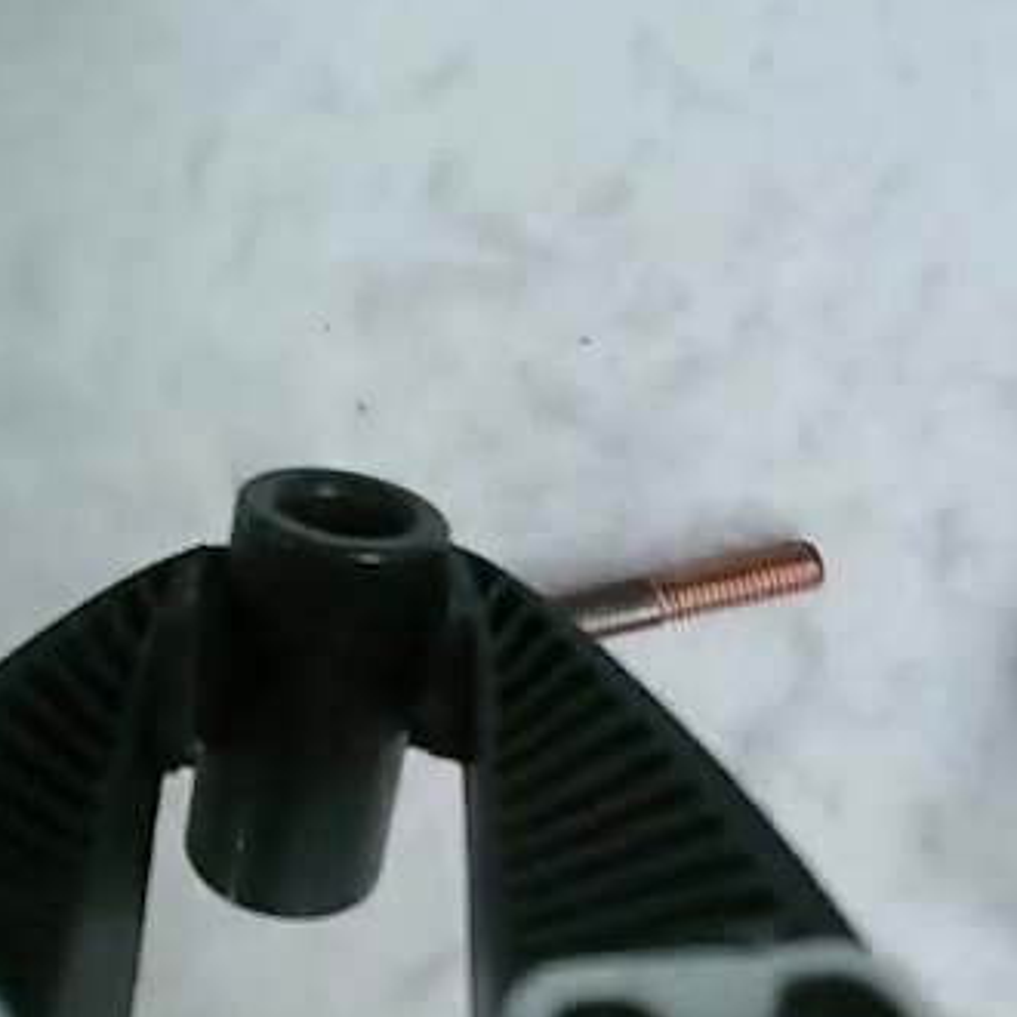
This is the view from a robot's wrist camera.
the black sleeve breadth - 0.020 m
deeper object, the black sleeve vs the copper bolt - the copper bolt
